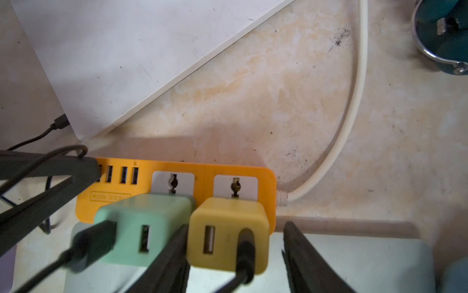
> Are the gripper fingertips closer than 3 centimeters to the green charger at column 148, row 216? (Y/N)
N.
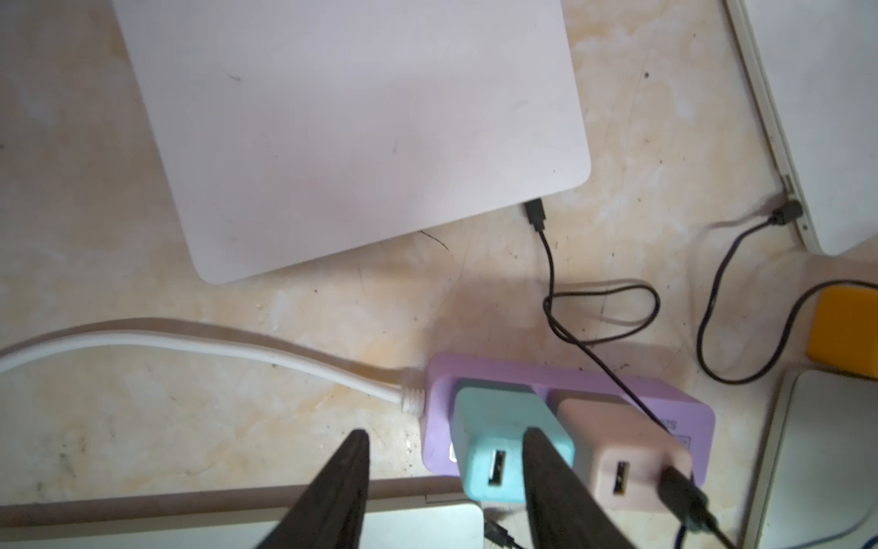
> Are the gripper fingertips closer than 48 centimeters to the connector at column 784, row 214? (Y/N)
Y.
